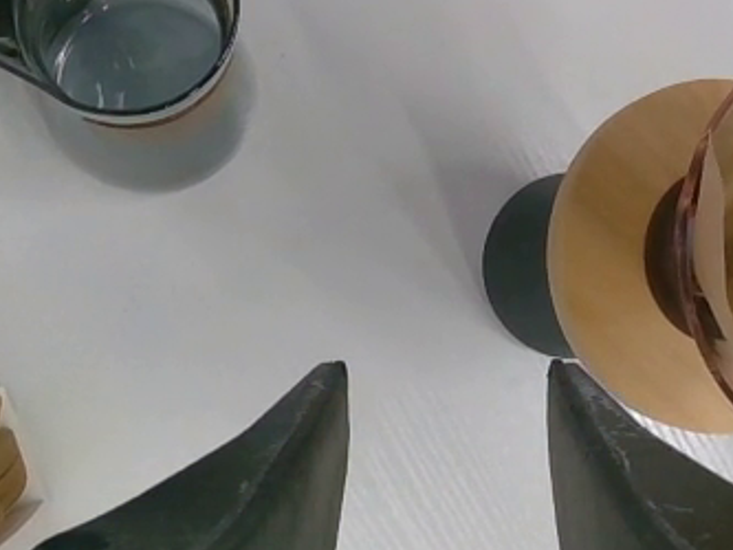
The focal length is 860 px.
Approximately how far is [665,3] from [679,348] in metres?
0.232

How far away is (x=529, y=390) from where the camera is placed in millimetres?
414

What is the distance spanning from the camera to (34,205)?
38.2 cm

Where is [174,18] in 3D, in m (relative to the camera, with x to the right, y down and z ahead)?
(-0.082, -0.112, 0.385)

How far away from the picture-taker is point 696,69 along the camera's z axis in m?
0.432

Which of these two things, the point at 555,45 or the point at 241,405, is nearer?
the point at 241,405

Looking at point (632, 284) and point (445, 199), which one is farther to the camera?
point (445, 199)

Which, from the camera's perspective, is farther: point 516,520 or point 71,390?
point 516,520

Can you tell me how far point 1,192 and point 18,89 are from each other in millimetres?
45

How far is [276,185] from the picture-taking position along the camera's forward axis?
0.398 m

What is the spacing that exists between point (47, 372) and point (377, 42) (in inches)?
8.19

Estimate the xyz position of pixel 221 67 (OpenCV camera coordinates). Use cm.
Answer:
(-4.5, -6.6, 27.7)

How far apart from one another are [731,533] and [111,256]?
346 mm

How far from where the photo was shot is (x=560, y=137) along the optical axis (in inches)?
16.52

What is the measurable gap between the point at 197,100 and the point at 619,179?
0.139m

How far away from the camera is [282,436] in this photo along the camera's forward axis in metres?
0.109

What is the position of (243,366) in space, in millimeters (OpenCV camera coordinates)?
(-54, 41, 394)

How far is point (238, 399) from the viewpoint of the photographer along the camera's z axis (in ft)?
1.291

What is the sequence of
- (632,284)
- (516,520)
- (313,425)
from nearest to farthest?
(313,425) → (632,284) → (516,520)

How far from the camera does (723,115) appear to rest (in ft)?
0.668

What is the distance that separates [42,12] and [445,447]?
24.9 centimetres

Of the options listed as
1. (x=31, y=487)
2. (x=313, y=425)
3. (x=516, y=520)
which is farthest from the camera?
(x=516, y=520)

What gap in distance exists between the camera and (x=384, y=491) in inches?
15.83
